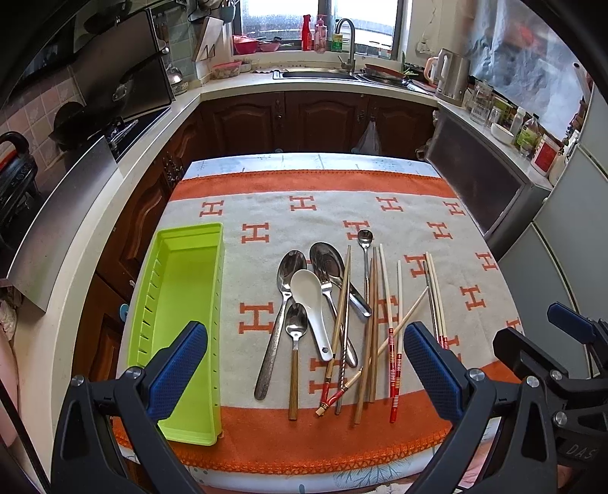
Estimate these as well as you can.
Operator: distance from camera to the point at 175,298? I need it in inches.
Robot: Roughly 12.0 inches
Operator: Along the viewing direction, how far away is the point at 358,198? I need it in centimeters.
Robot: Roughly 44.3 centimeters
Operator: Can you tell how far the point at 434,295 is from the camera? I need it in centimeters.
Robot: Roughly 31.7 centimeters
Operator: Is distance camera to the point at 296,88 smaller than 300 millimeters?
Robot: No
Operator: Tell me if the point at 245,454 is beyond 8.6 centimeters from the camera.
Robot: Yes
